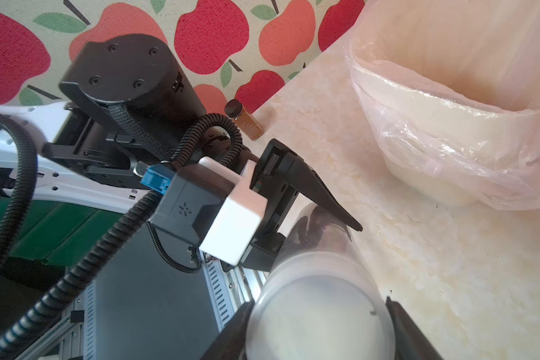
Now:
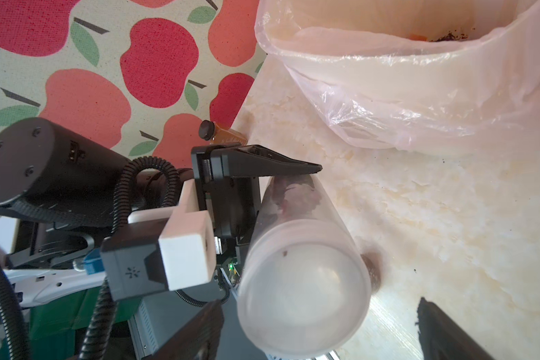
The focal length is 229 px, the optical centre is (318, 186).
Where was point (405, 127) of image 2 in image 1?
[437, 158]
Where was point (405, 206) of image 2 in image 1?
[396, 233]
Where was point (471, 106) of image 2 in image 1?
[491, 156]
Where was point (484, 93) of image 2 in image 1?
[504, 150]
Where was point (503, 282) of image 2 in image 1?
[463, 319]
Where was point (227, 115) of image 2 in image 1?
[251, 103]
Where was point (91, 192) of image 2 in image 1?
moved
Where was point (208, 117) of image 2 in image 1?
[234, 98]
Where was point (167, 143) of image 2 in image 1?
hidden
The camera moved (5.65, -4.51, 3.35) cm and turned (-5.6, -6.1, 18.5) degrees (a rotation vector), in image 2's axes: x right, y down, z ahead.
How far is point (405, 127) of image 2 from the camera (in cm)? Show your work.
In image 1: (437, 158)
Lens distortion: small
Corrected for the turn = (437, 158) rotated by (5.6, 6.1, -18.5) degrees = (453, 89)
Parallax in x = 453 - 405 = 48 px
Pixels from centre = 453 - 318 = 135 px
Depth = (focal length × move right - pixels from centre × move ahead) / parallax = (229 × 5.65 - 135 × 3.35) / 48 = (1293.85 - 452.25) / 48 = 841.6 / 48 = 17.5 cm
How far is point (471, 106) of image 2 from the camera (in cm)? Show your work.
In image 1: (491, 156)
Lens distortion: small, but non-square pixels can throw off triangulation
Depth by eye ≈ 14.3 cm
